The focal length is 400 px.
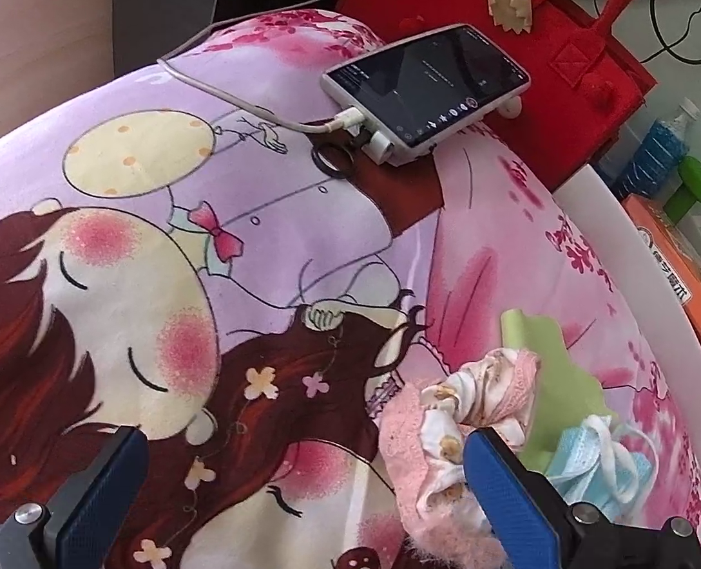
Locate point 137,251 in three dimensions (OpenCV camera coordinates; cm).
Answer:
(-7.8, -1.4, 13.1)

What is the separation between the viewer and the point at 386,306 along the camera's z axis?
0.580 feet

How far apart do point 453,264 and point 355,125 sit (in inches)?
3.69

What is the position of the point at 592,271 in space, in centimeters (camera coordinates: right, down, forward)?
(19.2, -1.4, 27.2)

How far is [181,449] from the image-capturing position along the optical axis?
0.391 ft

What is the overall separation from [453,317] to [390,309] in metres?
0.037

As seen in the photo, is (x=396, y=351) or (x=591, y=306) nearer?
(x=396, y=351)

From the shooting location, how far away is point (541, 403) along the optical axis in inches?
7.09

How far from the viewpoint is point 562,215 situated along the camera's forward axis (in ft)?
0.952

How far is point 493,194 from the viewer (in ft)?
0.831

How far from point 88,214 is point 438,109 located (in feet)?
0.653

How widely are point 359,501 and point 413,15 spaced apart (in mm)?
397

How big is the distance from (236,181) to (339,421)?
108 mm

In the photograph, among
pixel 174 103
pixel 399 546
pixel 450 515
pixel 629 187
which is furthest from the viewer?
pixel 629 187

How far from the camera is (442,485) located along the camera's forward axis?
11.7 cm

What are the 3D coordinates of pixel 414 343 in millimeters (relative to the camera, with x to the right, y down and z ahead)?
(29, 26, 177)

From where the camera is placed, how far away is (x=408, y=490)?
0.398 ft

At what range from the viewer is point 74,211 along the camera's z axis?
12.6cm

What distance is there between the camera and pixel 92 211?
0.422 ft

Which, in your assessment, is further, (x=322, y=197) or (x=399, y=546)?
(x=322, y=197)

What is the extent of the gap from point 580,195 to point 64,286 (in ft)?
1.201

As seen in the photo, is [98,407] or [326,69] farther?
[326,69]

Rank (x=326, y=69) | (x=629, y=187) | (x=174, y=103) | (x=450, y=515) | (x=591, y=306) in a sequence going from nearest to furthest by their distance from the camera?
1. (x=450, y=515)
2. (x=174, y=103)
3. (x=326, y=69)
4. (x=591, y=306)
5. (x=629, y=187)
